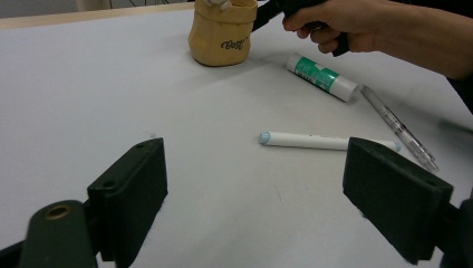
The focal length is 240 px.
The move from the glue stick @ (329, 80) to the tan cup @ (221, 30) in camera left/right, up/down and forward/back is 13.6 centimetres left, 5.7 centimetres up and 1.4 centimetres back.
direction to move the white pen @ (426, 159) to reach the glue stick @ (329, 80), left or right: left
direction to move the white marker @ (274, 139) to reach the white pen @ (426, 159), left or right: right
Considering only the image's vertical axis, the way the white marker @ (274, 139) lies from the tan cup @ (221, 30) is down.
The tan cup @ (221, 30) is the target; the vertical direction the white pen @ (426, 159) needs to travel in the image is up.
